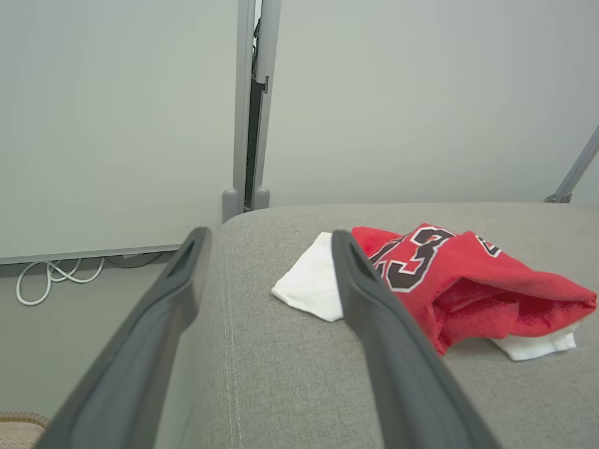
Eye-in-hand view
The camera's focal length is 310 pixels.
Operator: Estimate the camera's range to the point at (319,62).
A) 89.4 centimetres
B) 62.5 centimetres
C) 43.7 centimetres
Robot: B) 62.5 centimetres
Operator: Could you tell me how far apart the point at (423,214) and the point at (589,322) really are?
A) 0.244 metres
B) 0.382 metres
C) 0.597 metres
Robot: A) 0.244 metres
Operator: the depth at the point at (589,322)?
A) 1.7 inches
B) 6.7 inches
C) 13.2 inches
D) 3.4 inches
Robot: C) 13.2 inches
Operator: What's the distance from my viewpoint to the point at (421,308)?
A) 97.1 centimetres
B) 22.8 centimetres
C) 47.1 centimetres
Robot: B) 22.8 centimetres
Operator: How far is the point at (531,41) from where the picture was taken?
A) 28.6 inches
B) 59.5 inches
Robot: A) 28.6 inches
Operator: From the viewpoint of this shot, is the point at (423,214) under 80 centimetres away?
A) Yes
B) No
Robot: A) Yes
